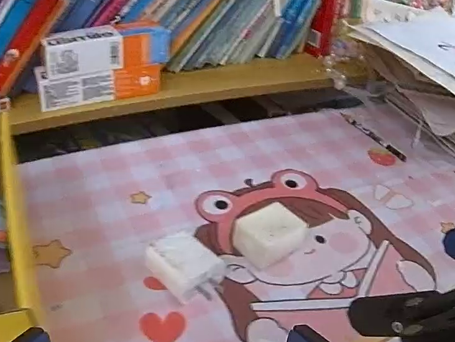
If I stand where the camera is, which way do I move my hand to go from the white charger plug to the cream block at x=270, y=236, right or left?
Right.

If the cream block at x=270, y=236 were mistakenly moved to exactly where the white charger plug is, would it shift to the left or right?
Left.

